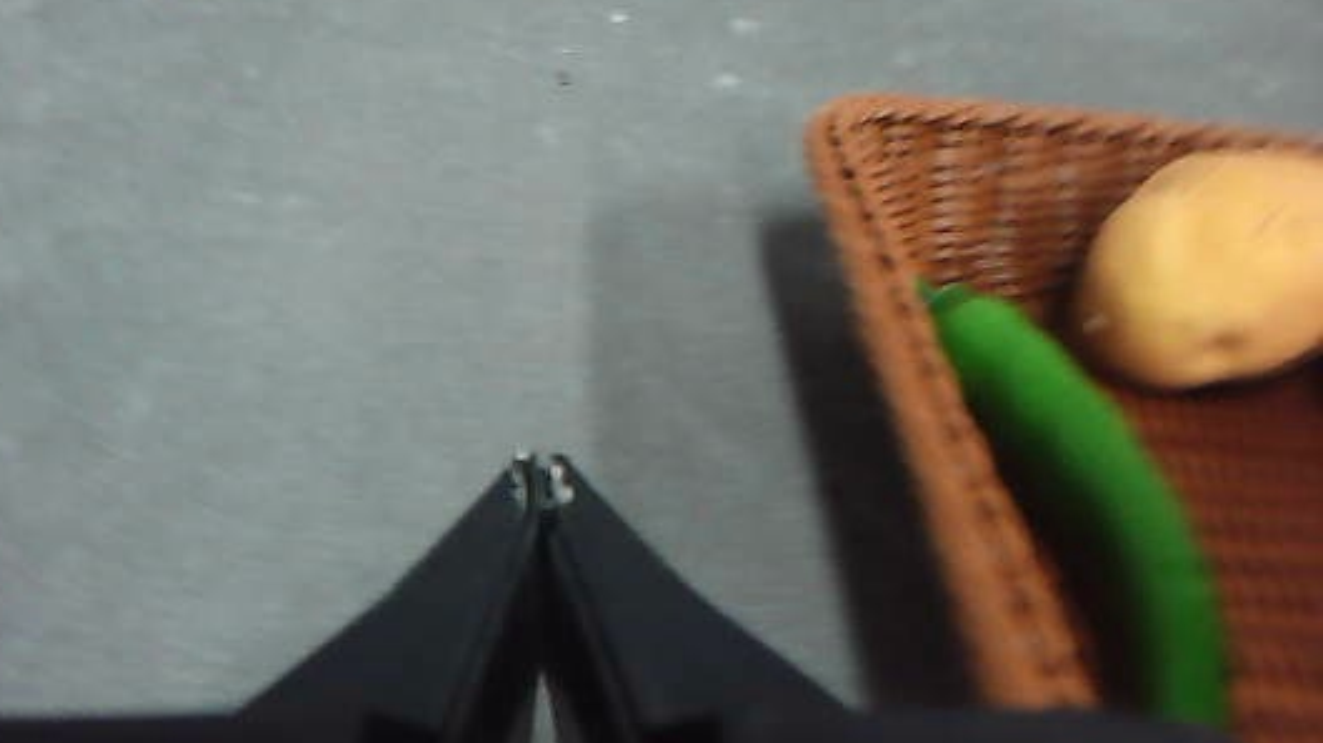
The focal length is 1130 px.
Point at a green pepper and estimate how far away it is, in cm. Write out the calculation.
Position in the image: (1081, 474)
Edge pixels: (974, 290), (1227, 715)
Size in pixels = √((1227 - 974)² + (715 - 290)²) = 495 px
Physical size ≈ 11.9 cm
Depth = focal length · physical size / size in pixels = 1130 · 11.9 / 495 = 27.2 cm
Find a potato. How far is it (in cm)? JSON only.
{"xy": [1204, 268], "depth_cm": 30.4}
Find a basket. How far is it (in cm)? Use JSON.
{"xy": [986, 193], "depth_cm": 36.8}
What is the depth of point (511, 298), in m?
0.357
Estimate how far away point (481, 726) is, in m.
0.089
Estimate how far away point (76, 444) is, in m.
0.287
